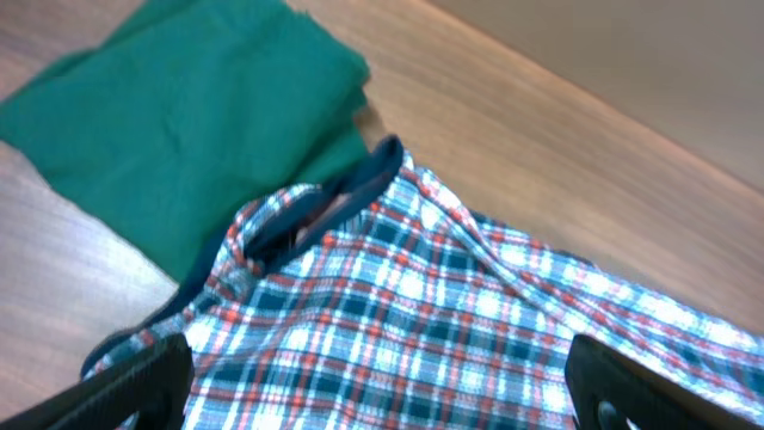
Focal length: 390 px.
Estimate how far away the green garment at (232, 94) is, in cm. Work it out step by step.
True span ≈ 24.3 cm
Endpoints: (73, 201), (325, 32)
Span in the image = sqrt((325 - 73)^2 + (201 - 32)^2) = 303 px
Distance from the camera = focal length * true span / span in the image = 390 * 24.3 / 303 = 31.3 cm
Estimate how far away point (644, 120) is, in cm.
47.1
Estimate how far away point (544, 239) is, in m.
0.42
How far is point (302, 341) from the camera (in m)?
0.32
